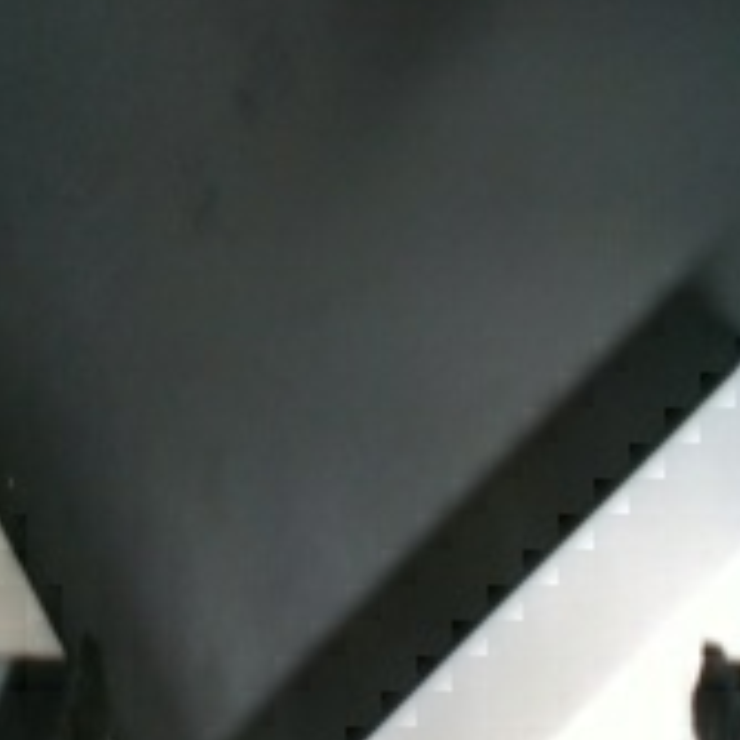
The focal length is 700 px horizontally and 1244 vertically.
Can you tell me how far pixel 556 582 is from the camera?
0.150 m

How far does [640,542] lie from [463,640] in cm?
3.9

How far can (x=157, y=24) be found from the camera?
5.06 inches

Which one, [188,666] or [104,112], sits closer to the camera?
[104,112]

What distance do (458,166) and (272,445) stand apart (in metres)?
0.050

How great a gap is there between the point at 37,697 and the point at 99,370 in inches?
2.79

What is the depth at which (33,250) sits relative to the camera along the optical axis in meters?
0.134

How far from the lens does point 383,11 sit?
0.132 m

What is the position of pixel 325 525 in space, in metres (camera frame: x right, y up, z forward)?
(-0.010, -0.019, 0.151)

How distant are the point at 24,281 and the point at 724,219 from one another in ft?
0.464

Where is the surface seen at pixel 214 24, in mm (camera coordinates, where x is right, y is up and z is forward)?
(-29, 37, 130)

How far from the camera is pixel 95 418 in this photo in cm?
14.1

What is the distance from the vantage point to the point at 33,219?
0.133 meters

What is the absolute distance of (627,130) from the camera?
5.58 inches

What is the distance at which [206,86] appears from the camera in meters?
0.131

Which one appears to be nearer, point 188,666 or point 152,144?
point 152,144

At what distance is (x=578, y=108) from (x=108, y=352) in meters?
0.098

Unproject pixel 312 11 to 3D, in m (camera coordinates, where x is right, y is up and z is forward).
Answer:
(-0.011, 0.038, 0.131)

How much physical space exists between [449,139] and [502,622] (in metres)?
0.059

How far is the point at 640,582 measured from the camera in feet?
0.456
